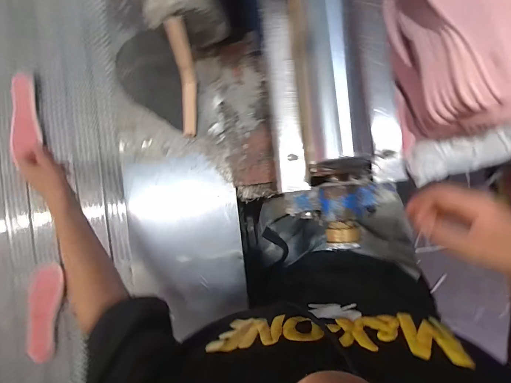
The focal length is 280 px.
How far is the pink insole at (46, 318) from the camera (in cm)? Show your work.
Edge pixels: (50, 263), (36, 363)
Actual size ≈ 23.6 cm
Size in the image = √((50 − 36)² + (363 − 263)²) = 101 px
Distance = focal length × actual size ÷ size in the image = 280 × 23.6 ÷ 101 = 65.4 cm
